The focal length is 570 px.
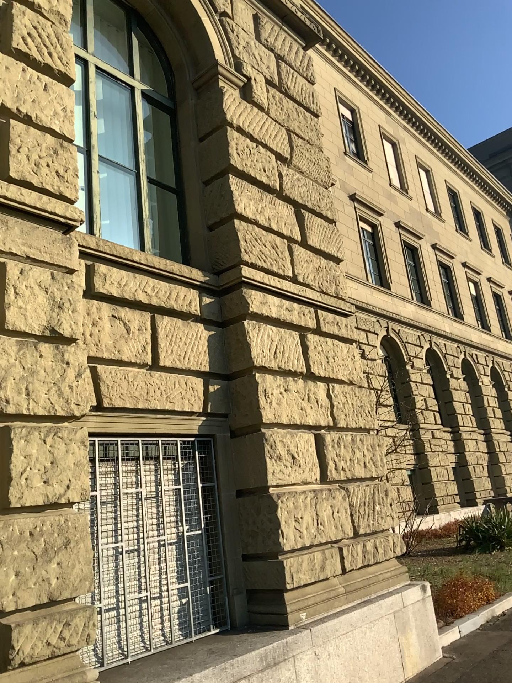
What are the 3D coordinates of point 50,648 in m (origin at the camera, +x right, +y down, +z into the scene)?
(-1.08, 1.66, 3.00)

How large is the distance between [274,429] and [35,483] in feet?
7.57

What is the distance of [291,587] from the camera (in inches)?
185

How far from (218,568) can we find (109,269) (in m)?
2.60

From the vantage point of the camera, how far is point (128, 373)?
4328mm

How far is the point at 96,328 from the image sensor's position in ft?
13.6

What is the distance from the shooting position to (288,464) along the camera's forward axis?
4.95 meters

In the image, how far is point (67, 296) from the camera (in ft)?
12.1

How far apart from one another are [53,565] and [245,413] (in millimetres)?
2208

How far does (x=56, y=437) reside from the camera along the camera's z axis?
332 cm

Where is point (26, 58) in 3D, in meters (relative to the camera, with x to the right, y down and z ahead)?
(-1.60, -1.94, 3.99)

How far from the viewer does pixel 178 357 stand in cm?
486

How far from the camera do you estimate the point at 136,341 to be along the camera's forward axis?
14.8 ft

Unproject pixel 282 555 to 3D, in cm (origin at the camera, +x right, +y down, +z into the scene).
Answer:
(23, 180, 463)

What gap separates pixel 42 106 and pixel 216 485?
128 inches

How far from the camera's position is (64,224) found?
385 cm
